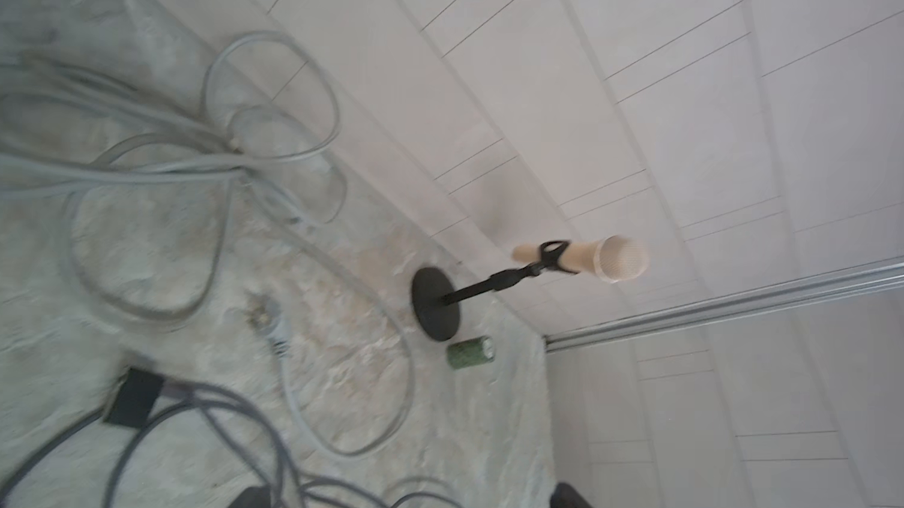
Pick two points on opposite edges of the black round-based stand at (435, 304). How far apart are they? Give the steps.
Physical size ≈ 10.8 cm
Edges: (425, 267), (445, 340)
Size in pixels = √((445 - 425)² + (340 - 267)²) = 76 px
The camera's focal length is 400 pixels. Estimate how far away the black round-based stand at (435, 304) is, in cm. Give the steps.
Depth = focal length × physical size / size in pixels = 400 × 10.8 / 76 = 56.8 cm
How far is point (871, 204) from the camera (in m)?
0.549
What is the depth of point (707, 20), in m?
0.401
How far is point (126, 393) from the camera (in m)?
0.294
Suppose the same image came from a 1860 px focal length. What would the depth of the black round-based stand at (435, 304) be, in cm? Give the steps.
Depth = focal length × physical size / size in pixels = 1860 × 10.8 / 76 = 264.3 cm
